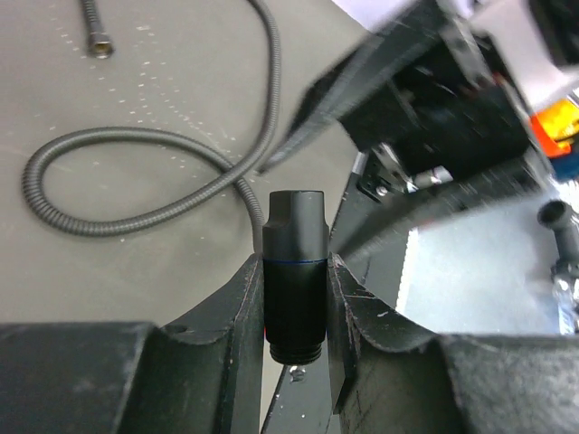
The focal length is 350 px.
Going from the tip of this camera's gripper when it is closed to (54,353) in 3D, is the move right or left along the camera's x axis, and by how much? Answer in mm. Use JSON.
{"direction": "left", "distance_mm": 23}

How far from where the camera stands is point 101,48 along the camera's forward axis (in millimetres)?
363

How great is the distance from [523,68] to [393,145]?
0.269 ft

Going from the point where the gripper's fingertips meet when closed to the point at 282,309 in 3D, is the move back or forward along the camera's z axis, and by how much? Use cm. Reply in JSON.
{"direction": "back", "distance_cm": 2.3}

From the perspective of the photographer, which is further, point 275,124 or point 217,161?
point 275,124

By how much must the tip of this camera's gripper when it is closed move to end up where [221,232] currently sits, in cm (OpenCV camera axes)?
(-7.6, -0.3, 21.7)

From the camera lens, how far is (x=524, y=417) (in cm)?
2.9

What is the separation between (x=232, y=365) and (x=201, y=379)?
0.023m

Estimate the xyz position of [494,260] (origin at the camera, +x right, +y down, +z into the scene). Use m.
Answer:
(0.332, 0.072, 0.581)

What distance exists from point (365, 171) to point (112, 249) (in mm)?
333

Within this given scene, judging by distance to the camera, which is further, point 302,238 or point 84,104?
point 84,104

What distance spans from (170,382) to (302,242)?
80 millimetres

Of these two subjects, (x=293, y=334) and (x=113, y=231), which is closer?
(x=293, y=334)

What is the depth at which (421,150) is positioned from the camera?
224 millimetres

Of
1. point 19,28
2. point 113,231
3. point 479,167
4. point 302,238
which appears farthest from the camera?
point 19,28

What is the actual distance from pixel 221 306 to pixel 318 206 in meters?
0.053

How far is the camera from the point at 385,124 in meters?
0.218

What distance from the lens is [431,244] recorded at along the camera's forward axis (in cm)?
51.8

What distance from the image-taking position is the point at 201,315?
85mm

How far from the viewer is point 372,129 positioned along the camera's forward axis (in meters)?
0.228

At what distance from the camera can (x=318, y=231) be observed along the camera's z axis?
0.418 feet

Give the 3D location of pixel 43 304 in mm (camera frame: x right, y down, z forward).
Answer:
(-195, 67, 272)

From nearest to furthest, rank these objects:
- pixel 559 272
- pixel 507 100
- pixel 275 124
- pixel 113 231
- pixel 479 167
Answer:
pixel 507 100
pixel 479 167
pixel 113 231
pixel 275 124
pixel 559 272

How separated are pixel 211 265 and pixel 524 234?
600mm

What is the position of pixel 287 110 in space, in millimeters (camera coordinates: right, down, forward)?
(-9, -144, 475)

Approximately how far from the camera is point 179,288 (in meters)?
0.326

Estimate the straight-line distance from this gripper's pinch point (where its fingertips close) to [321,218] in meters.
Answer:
0.029
